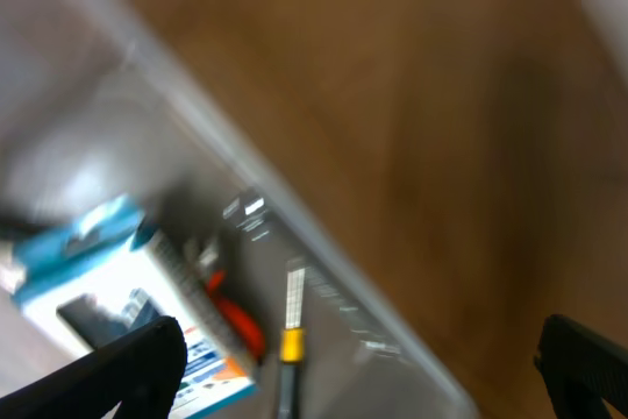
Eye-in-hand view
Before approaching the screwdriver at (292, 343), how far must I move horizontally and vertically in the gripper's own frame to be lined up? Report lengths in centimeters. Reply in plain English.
To line the gripper up with the screwdriver at (292, 343) in its own frame, it should move 5.2 cm left and 15.8 cm down.
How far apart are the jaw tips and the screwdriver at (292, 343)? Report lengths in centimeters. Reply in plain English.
The straight-line distance between the gripper tips and the screwdriver at (292, 343) is 23.2 cm.
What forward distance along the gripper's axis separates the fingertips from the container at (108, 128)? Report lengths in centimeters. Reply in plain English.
Ignoring sideways offset, the container at (108, 128) is ahead of the fingertips along the gripper's pointing direction by 19.1 cm.
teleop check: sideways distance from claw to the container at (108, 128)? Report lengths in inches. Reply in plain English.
Seen from the wrist camera, the container at (108, 128) is offset from the fingertips by 6.9 in left.
